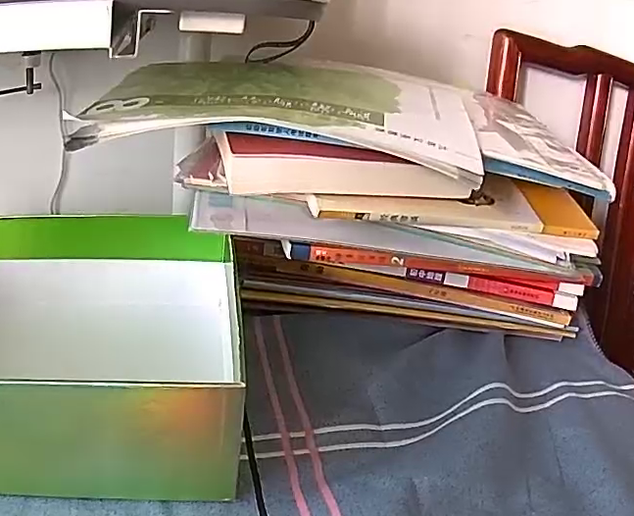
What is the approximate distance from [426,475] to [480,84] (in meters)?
0.496

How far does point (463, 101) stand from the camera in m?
0.487

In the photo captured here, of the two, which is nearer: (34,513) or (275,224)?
(34,513)

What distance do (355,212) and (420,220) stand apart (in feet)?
0.158

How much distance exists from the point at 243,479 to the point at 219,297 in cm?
17.0

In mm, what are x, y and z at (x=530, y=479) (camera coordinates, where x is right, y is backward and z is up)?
(127, -320, -123)

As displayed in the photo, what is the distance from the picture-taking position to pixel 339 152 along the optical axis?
0.392m

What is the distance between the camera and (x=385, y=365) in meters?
0.400

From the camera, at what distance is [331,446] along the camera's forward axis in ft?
1.070

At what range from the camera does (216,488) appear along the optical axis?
272 millimetres

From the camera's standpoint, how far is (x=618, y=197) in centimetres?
72.1

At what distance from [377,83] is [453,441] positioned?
0.278m

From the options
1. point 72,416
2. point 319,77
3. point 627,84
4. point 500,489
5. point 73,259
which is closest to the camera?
point 72,416

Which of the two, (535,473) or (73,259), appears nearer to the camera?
(535,473)

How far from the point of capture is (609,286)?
758 mm

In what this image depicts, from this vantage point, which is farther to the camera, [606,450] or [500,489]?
[606,450]

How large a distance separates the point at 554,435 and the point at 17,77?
571mm

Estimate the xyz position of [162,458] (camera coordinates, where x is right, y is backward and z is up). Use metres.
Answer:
(-0.071, -0.259, -0.090)

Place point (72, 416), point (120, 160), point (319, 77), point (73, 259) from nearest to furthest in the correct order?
point (72, 416) < point (73, 259) < point (319, 77) < point (120, 160)

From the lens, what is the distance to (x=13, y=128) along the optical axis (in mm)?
562

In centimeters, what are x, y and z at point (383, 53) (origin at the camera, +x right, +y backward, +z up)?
(7.3, -62.8, 22.4)

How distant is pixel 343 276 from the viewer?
1.523ft

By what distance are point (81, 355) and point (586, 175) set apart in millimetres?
372
